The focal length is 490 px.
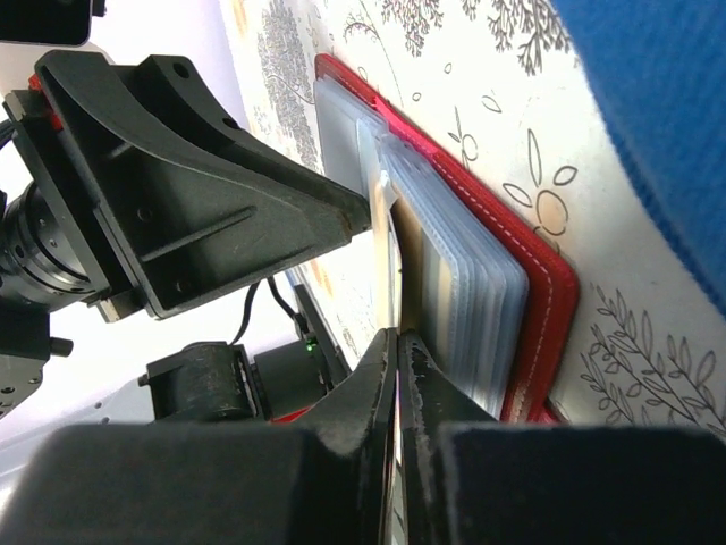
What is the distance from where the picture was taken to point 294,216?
168mm

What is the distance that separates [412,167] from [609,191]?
6.6cm

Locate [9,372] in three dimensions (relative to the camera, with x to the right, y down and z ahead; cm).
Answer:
(-18.4, 5.3, 26.9)

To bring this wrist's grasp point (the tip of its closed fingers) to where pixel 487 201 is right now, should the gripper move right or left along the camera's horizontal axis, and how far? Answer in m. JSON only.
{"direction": "right", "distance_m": 0.018}

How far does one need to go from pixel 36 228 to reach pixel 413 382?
194 mm

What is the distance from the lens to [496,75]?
0.098 metres

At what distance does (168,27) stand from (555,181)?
57.0 cm

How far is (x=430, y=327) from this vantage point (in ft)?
0.419

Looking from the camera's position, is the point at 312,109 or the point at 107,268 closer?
the point at 107,268

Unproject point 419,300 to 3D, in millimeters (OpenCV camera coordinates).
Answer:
(16, 8, 134)

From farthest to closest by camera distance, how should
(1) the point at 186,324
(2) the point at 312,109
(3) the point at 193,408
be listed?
1. (1) the point at 186,324
2. (3) the point at 193,408
3. (2) the point at 312,109

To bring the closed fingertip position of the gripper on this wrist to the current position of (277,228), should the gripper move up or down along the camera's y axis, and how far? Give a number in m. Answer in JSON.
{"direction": "up", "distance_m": 0.035}

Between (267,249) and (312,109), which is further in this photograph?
(312,109)

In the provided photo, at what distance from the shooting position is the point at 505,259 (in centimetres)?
10.2

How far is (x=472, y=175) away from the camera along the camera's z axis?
0.392ft

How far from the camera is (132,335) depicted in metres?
0.712

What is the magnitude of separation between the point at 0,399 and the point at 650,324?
326 mm

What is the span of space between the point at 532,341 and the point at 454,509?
0.082m

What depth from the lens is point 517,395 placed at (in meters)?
0.117

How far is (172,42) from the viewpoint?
55.2 cm

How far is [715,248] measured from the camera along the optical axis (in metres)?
0.035

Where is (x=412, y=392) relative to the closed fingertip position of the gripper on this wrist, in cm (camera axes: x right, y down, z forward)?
(-0.2, 0.3, -5.6)

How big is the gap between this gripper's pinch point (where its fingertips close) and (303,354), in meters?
0.307

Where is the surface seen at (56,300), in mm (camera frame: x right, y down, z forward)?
(-151, 14, 254)

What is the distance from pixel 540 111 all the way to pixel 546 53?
1.0 cm

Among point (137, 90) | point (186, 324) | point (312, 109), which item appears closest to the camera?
point (137, 90)
